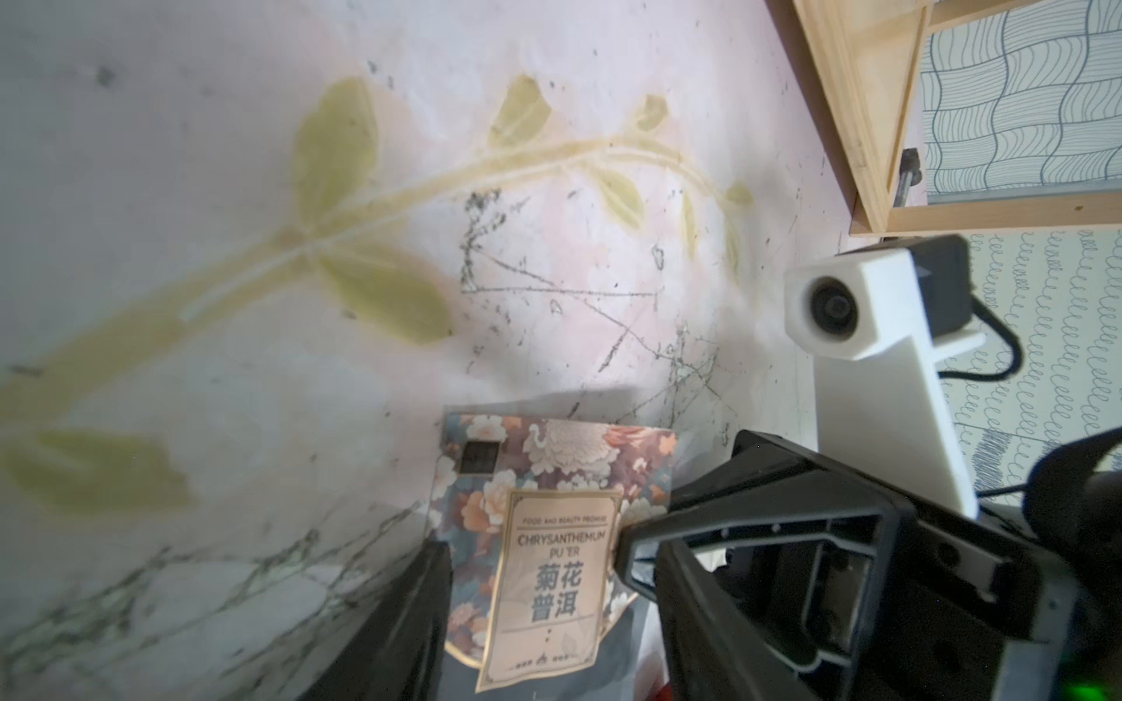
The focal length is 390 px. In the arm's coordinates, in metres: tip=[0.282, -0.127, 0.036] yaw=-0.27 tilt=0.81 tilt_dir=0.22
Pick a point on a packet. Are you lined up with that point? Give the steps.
Packet: pixel (559, 547)
Where the gripper would land if it went straight down: (516, 536)
Error right in the picture ≈ 0.013 m
Error up in the picture ≈ -0.007 m
Picture right, in the arm's axes = (cos(yaw), sin(yaw)) = (cos(-0.27), sin(-0.27)) = (0.964, -0.267)
Picture up, in the arm's axes = (-sin(yaw), cos(yaw)) = (0.267, 0.964)
Move = error right × picture right + error up × picture up = 0.013 × (0.964, -0.267) + (-0.007) × (0.267, 0.964) = (0.011, -0.010) m
Goal = tip + move = (0.282, -0.127) + (0.011, -0.010) = (0.293, -0.137) m
Distance to move = √(0.011² + (-0.010)²) = 0.015 m
Lined up (within 0.02 m)? 0.015 < 0.02, so yes
